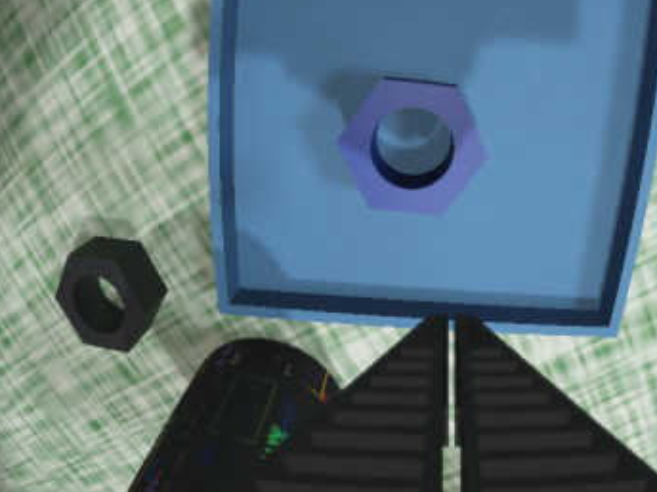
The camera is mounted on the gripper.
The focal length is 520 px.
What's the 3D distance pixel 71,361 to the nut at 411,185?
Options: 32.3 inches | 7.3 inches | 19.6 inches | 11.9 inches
7.3 inches

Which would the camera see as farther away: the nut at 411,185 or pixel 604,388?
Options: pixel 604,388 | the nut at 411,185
pixel 604,388

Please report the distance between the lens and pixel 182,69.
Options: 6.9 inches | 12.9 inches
6.9 inches

